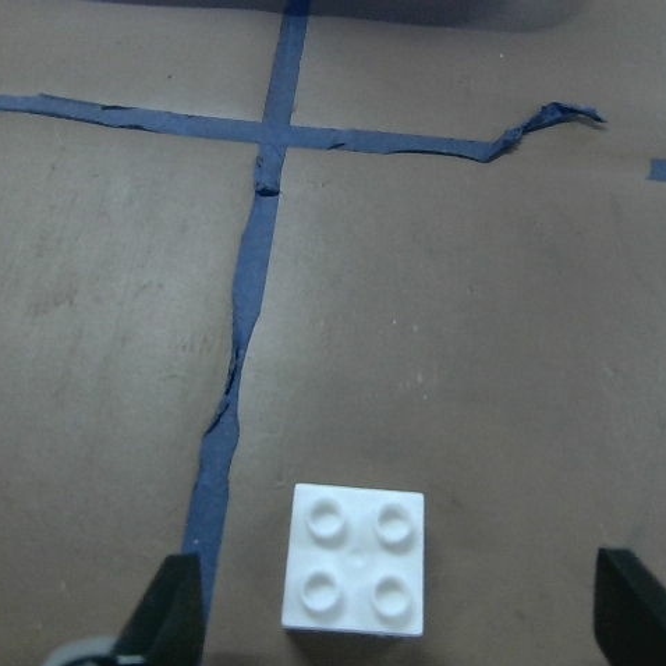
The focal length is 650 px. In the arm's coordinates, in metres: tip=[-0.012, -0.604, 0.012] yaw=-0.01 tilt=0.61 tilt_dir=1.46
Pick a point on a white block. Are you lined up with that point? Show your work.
White block: at (354, 571)
Where the gripper would land if it went straight down: (394, 567)
Offset right in the image ≈ -0.011 m
Offset up in the image ≈ -0.003 m
Image right, in the arm's axes = (cos(yaw), sin(yaw)) = (cos(-0.01), sin(-0.01)) = (1.000, -0.010)
Image up, in the arm's axes = (-sin(yaw), cos(yaw)) = (0.010, 1.000)
Move = offset right × image right + offset up × image up = -0.011 × (1.000, -0.010) + (-0.003) × (0.010, 1.000) = (-0.011, -0.003) m
New position = tip + move = (-0.012, -0.604) + (-0.011, -0.003) = (-0.023, -0.607) m
Length of the move = √((-0.011)² + (-0.003)²) = 0.011 m
Lined up (within 0.02 m)? 0.011 < 0.02, so yes
